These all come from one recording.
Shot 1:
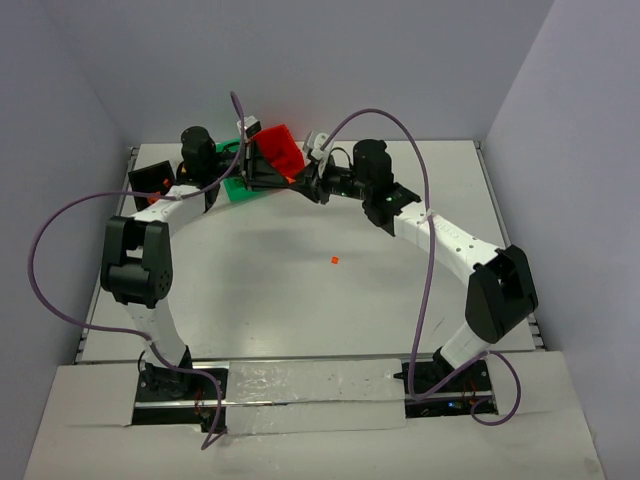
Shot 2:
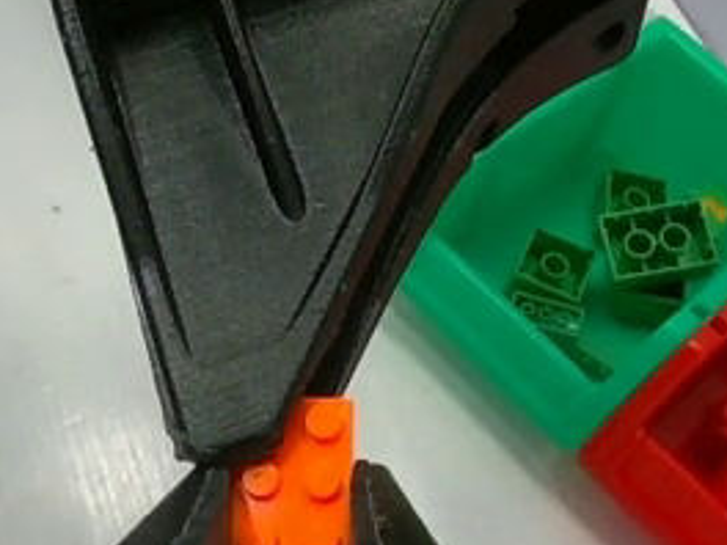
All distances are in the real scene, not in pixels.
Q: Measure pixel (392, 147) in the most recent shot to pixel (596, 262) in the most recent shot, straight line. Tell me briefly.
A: approx 378 millimetres
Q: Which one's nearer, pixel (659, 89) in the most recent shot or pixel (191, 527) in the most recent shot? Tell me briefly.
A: Pixel (191, 527) in the most recent shot is closest.
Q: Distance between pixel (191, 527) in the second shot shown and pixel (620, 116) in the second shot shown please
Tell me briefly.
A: It's about 458 millimetres.
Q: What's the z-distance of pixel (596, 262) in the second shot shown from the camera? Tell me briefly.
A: Roughly 517 millimetres.
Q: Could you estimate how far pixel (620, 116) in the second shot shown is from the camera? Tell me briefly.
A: It's 537 millimetres away.
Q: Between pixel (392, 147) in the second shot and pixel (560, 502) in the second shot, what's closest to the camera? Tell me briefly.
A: Pixel (392, 147) in the second shot is in front.
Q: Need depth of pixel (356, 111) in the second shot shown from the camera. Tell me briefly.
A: 162 millimetres or so.
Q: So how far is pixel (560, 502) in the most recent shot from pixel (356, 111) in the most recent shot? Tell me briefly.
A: Close to 329 millimetres.
